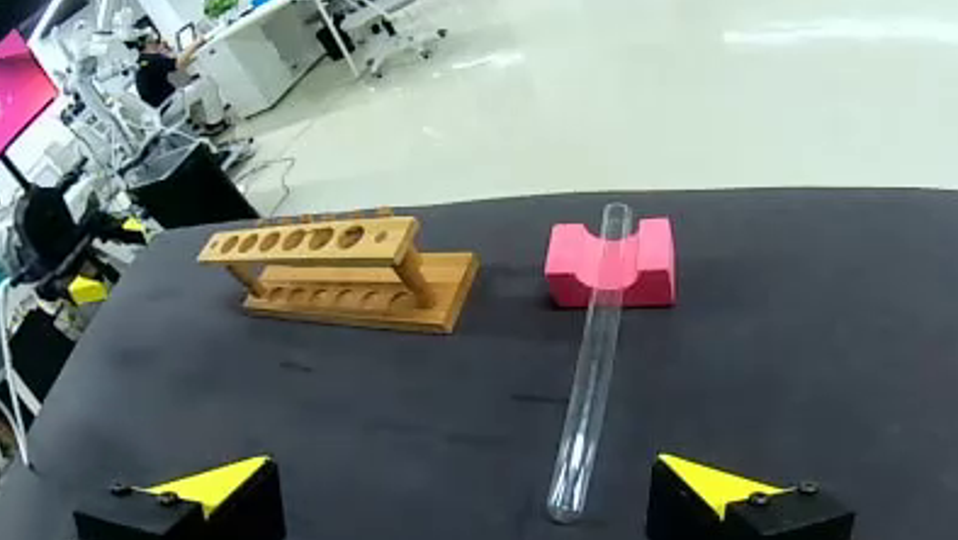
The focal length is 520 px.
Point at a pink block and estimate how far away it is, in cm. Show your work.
Position in the image: (647, 278)
Edge pixels: (545, 265), (674, 262)
Span in pixels = √((674 - 545)² + (265 - 262)²) = 129 px
True span ≈ 8.1 cm
Depth = focal length · true span / span in pixels = 520 · 8.1 / 129 = 32.7 cm
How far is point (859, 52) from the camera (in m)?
1.589
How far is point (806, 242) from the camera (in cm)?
30.0
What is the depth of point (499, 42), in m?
2.708
